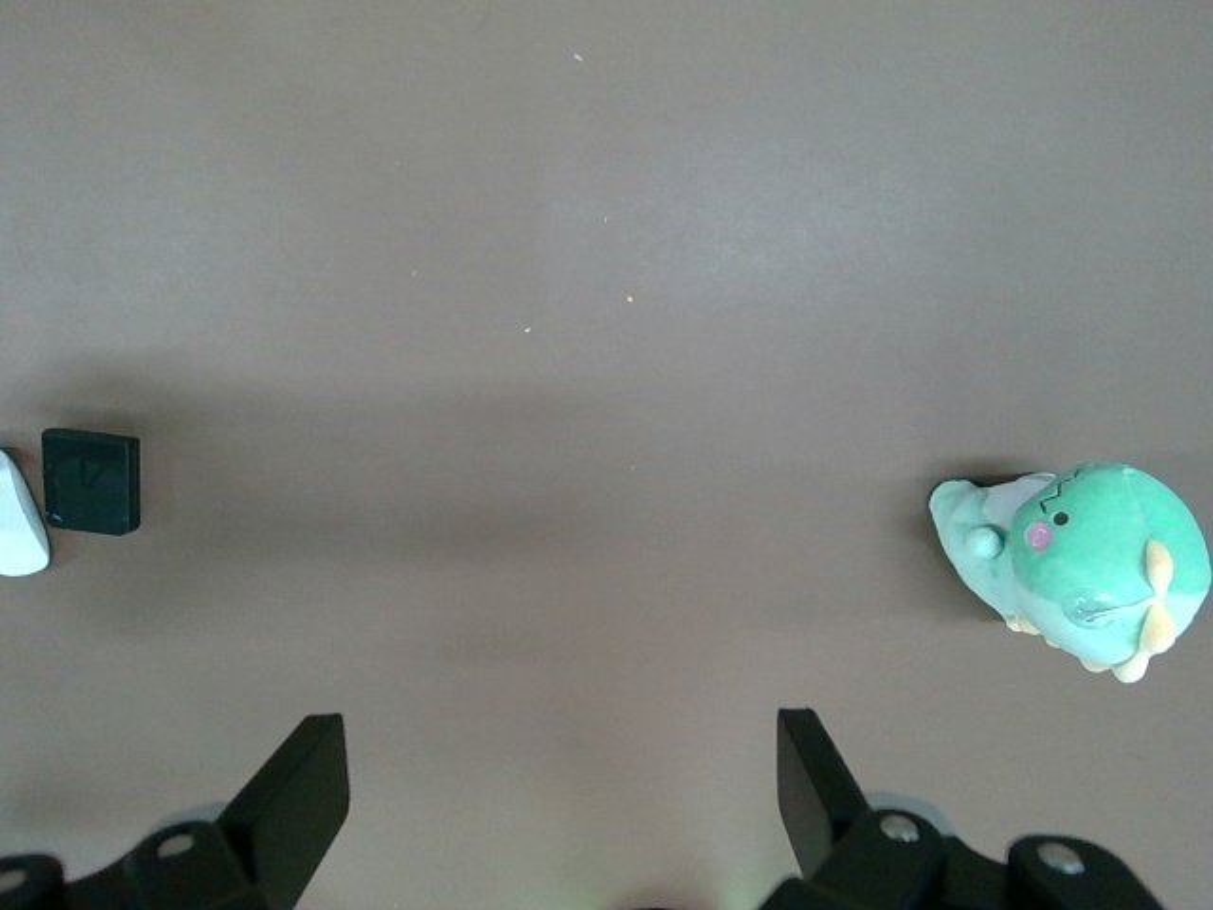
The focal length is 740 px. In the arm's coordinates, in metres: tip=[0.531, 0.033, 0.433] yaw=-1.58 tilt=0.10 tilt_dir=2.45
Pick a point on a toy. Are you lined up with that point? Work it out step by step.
Toy: pixel (1088, 558)
Going straight down, the gripper lands at: (627, 427)
Gap right in the image ≈ 0.274 m
Gap up in the image ≈ -0.052 m
Image right, in the arm's axes = (cos(yaw), sin(yaw)) = (cos(-1.58), sin(-1.58)) = (-0.009, -1.000)
Image up, in the arm's axes = (-sin(yaw), cos(yaw)) = (1.000, -0.009)
Move = gap right * image right + gap up * image up = 0.274 * (-0.009, -1.000) + (-0.052) * (1.000, -0.009) = (-0.054, -0.274) m
New position = tip + move = (0.531, 0.033) + (-0.054, -0.274) = (0.477, -0.241) m
Distance to move = sqrt((-0.054)^2 + (-0.274)^2) = 0.279 m
Lined up (within 0.02 m)? 0.279 >= 0.02, so no
